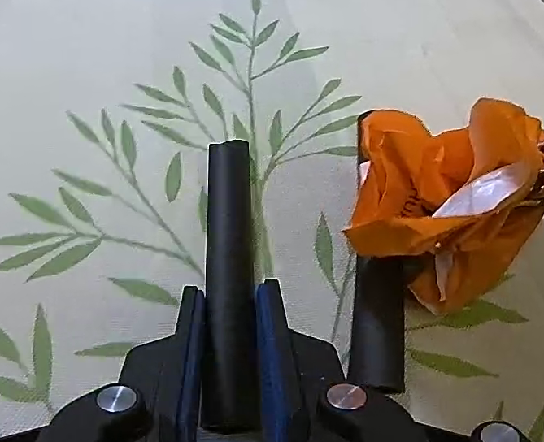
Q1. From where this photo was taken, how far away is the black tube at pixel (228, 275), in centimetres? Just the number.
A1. 12.7

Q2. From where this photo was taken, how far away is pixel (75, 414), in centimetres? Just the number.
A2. 7.0

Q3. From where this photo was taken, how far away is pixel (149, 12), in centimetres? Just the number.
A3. 20.8

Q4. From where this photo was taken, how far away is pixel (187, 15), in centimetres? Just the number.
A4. 20.8

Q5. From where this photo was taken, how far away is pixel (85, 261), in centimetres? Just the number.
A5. 13.4

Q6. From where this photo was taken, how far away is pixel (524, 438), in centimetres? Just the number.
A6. 6.8

